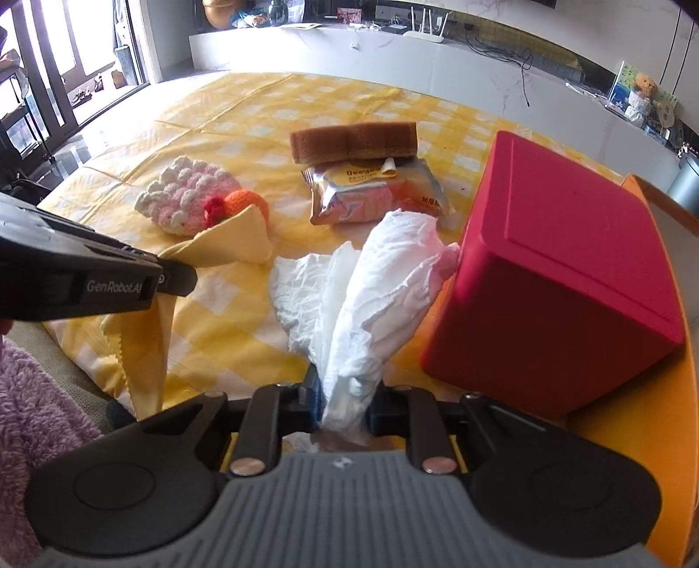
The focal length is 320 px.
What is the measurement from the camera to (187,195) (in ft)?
0.844

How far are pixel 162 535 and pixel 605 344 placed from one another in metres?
0.167

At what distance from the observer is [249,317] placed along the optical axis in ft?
0.743

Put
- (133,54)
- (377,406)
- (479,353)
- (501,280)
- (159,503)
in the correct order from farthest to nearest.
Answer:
(133,54) > (479,353) > (501,280) > (377,406) > (159,503)

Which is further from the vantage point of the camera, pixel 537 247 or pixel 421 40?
pixel 421 40

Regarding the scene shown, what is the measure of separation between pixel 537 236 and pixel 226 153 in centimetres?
35.5

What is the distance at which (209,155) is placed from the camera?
35.2 centimetres

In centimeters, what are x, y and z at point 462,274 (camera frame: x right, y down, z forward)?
(5.1, -0.9, 13.6)

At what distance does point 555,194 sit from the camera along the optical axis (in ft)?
0.439

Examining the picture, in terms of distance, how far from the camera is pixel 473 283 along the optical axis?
127 mm

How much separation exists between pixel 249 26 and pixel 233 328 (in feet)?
7.111

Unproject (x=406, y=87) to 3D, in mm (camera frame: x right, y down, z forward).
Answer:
(326, -1084, 1441)

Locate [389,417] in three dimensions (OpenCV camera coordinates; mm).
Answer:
(13, 34, 88)

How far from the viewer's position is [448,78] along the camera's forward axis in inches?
51.56

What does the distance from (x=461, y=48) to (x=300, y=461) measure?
68.70 inches

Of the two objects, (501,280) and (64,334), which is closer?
(501,280)

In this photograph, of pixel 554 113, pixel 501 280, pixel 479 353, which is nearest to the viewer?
pixel 501 280

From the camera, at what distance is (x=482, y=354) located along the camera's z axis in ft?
0.529

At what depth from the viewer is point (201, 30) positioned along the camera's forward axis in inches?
62.51

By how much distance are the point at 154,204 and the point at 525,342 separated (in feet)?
0.997

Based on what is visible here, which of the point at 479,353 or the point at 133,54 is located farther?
the point at 133,54

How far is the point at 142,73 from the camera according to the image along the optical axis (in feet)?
5.640
